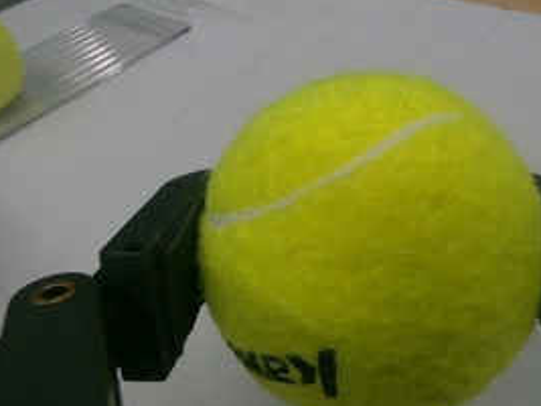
> Is the gap between the camera and the point at 422,277 smaller than 5.8 centimetres? Write 1 for yes and 0 for no.
1
> distance camera the point at 51,264
Round it. Spell it out.
Twenty centimetres
> What's the z-distance of the point at 440,33 from the camera? Round it. Spell it out.
Twenty-eight centimetres
> How far does the camera sit from the point at 426,279? Round it. Spell it out.
Five centimetres
> Report the depth value at the point at 134,23. Round it. Spell it out.
Thirty centimetres
